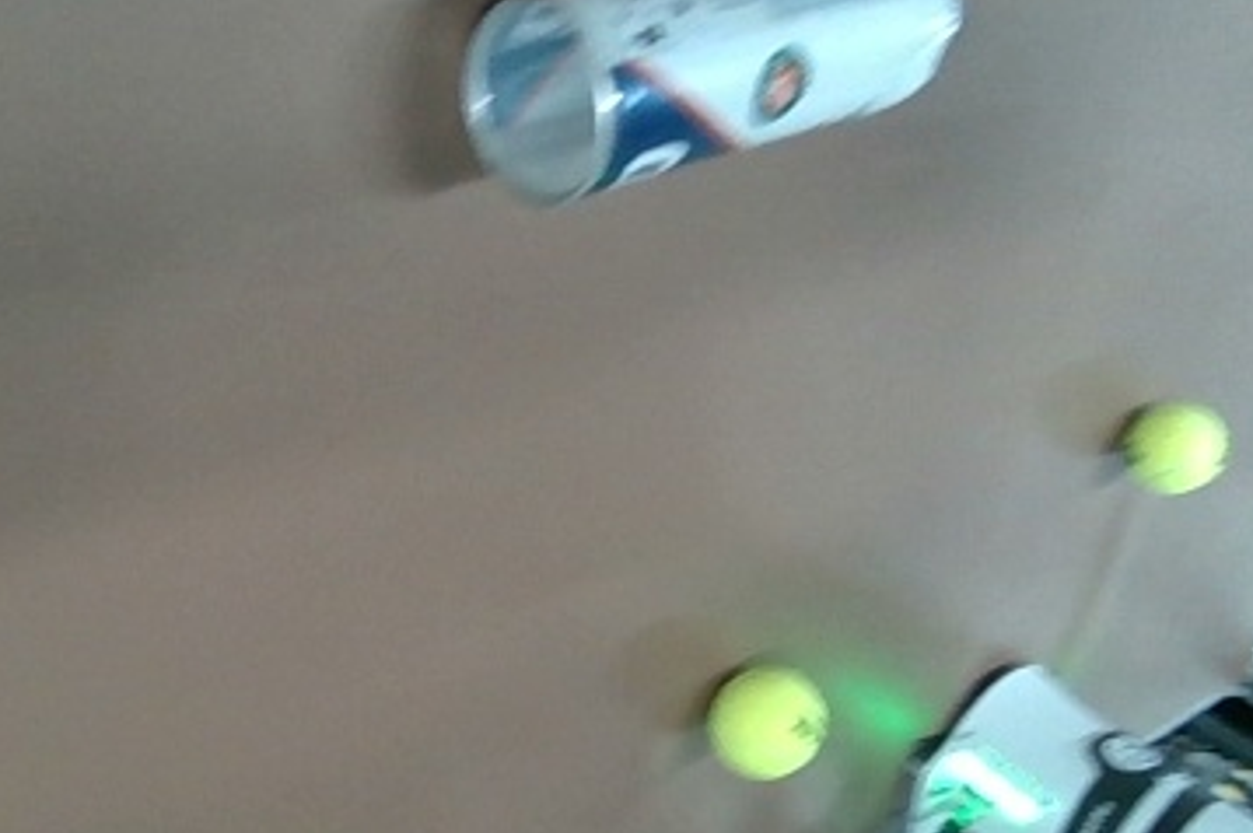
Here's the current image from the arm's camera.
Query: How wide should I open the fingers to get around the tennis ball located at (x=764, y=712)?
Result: A grasp on the tennis ball located at (x=764, y=712) requires a jaw opening of about 2.8 inches.
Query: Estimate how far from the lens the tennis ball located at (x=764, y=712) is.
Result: The tennis ball located at (x=764, y=712) sits 32.1 inches from the camera.
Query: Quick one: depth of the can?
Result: The range from the camera to the can is 18.7 inches.
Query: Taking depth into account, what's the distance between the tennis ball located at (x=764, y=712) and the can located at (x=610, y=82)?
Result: From the tennis ball located at (x=764, y=712) to the can located at (x=610, y=82) it is 17.7 inches.
